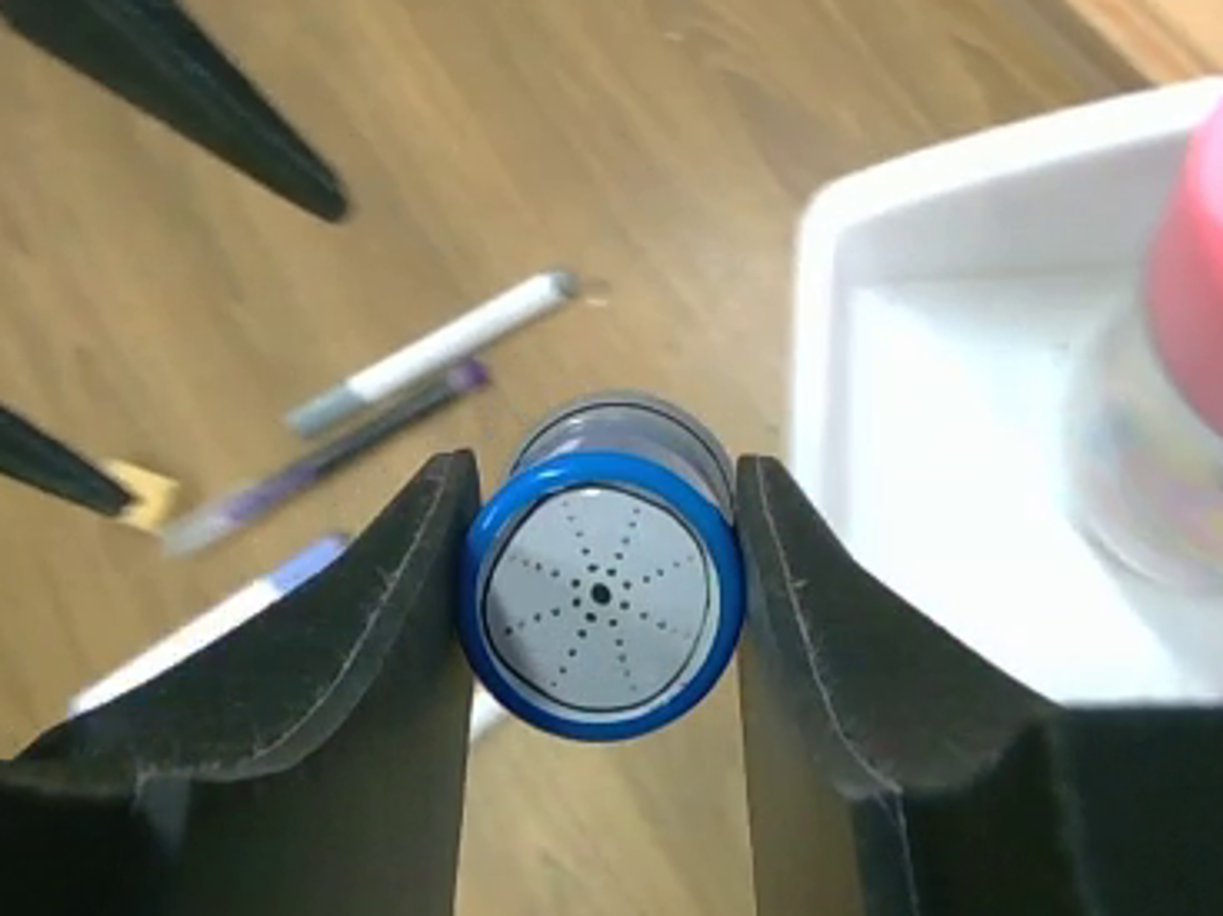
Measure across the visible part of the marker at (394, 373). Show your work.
Real size ≈ 12.4 cm
Opposite edges: (292, 428), (574, 277)
Size in pixels = sqrt((574 - 292)^2 + (428 - 277)^2) = 320 px
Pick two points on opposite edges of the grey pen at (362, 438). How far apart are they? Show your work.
Real size ≈ 14.1 cm
Opposite edges: (168, 548), (485, 370)
Size in pixels = sqrt((485 - 168)^2 + (548 - 370)^2) = 364 px
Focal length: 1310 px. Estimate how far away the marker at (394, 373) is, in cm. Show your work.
Distance = focal length * real size / size in pixels = 1310 * 12.4 / 320 = 50.8 cm
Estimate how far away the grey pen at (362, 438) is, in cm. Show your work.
Distance = focal length * real size / size in pixels = 1310 * 14.1 / 364 = 50.7 cm
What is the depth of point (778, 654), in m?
0.10
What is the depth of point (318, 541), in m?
0.49
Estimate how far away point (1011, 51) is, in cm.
48.5
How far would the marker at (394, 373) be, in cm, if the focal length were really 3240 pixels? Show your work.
Distance = focal length * real size / size in pixels = 3240 * 12.4 / 320 = 125.5 cm
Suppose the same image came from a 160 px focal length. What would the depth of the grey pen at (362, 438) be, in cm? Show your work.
Distance = focal length * real size / size in pixels = 160 * 14.1 / 364 = 6.2 cm
